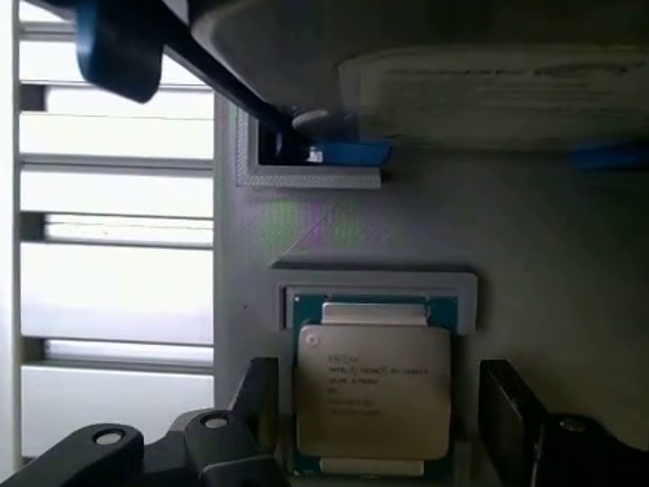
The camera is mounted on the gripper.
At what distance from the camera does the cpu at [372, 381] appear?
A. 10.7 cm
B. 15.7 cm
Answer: B.
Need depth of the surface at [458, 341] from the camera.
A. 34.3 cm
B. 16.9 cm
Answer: B.
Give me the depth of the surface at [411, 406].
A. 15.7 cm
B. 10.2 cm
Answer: A.
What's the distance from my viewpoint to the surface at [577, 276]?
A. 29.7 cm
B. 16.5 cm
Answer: B.
